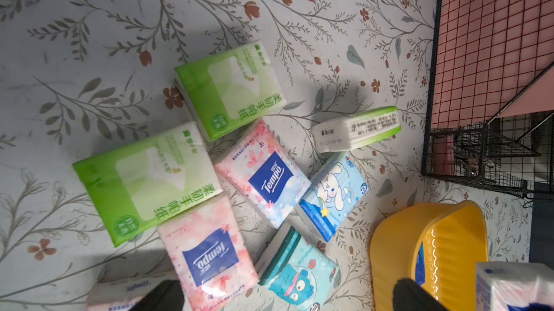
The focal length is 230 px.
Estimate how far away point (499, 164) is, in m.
0.423
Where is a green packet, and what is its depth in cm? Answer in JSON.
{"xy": [146, 180], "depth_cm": 14.4}
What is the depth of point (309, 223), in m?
0.234
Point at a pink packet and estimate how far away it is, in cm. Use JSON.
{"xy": [200, 235], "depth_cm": 15.9}
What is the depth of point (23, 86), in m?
0.138
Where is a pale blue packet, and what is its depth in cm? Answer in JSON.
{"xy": [339, 187], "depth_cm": 22.2}
